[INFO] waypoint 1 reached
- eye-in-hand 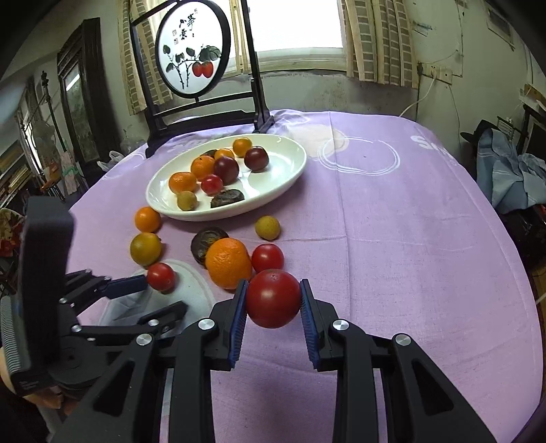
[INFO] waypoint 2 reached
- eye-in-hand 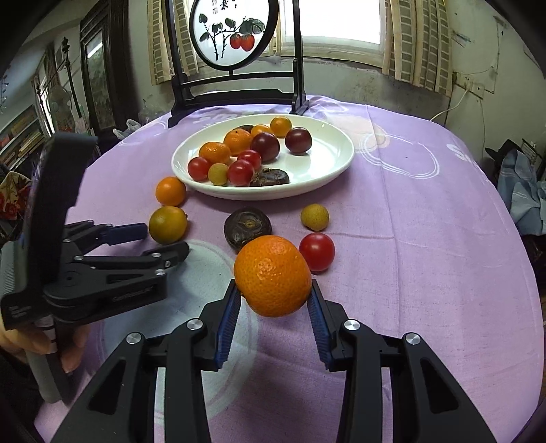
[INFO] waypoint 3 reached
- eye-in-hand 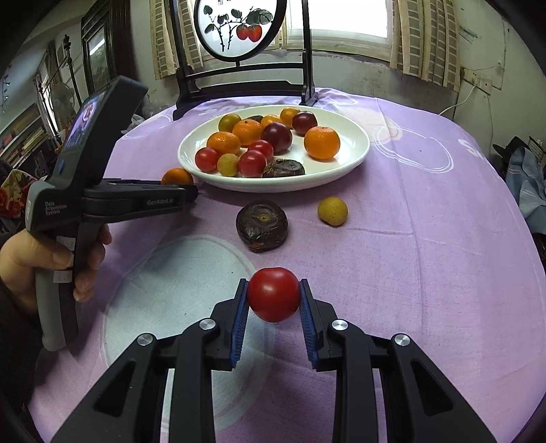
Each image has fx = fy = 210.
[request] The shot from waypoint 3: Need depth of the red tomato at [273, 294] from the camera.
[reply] 10.2 centimeters.
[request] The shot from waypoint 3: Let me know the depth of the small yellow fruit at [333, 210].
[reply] 17.5 centimeters.
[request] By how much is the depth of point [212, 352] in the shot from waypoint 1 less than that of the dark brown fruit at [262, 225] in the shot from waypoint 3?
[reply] 10.1 centimeters.
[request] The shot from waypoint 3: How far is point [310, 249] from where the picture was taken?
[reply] 17.1 centimeters.
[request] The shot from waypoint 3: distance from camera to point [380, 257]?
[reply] 15.9 centimeters.
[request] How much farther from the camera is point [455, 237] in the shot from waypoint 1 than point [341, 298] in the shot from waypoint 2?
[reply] 2.8 centimeters.
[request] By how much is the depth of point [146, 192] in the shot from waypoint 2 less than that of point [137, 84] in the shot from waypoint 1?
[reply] 47.8 centimeters.
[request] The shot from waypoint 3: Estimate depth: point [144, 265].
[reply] 17.0 centimeters.
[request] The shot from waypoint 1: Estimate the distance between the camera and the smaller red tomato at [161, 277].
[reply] 17.9 centimeters.
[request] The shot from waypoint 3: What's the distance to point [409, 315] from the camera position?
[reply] 12.3 centimeters.
